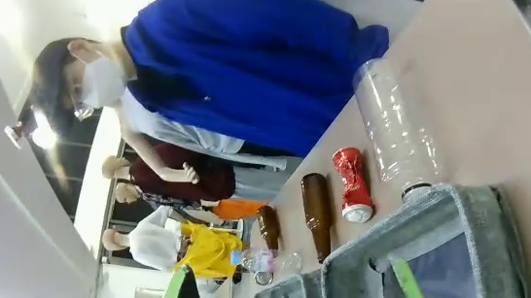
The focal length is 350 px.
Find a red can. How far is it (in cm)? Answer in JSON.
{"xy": [353, 184], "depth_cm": 57.8}
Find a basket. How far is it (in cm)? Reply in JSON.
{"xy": [467, 231], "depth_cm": 26.9}
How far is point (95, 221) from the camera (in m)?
4.543
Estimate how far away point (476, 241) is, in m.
0.263
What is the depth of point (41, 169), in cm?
358.3
